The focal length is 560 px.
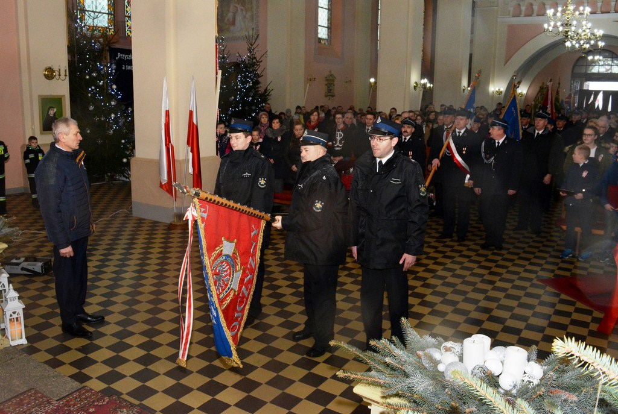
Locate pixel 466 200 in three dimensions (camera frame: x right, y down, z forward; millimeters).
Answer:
(2336, -99, 8391)

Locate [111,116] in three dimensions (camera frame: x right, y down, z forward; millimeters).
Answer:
(-4632, -2136, 13234)

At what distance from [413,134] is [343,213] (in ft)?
17.3

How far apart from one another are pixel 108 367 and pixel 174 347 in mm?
579

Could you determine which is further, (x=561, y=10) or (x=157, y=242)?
(x=561, y=10)

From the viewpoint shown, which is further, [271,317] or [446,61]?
[446,61]

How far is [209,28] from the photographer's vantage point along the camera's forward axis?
905 centimetres

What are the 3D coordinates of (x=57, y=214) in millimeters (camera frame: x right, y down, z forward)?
(-2036, 64, 4574)

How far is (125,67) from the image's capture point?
1617cm

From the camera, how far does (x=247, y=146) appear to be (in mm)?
5012

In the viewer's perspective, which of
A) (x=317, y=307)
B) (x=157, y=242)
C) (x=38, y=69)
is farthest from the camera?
(x=38, y=69)

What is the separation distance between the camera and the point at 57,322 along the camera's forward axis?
5223 mm

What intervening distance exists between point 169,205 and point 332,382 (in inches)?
219

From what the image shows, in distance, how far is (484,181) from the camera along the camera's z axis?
316 inches

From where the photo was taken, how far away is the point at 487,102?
23.6 meters

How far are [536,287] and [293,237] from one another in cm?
341

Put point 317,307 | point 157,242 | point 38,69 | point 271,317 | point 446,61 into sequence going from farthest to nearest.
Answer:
point 446,61 → point 38,69 → point 157,242 → point 271,317 → point 317,307

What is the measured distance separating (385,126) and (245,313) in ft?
6.14

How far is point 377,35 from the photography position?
2409 centimetres

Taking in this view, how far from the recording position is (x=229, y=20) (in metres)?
20.0

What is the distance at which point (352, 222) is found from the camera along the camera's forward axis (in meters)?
4.34

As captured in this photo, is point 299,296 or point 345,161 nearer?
point 299,296

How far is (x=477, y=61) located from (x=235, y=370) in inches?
876
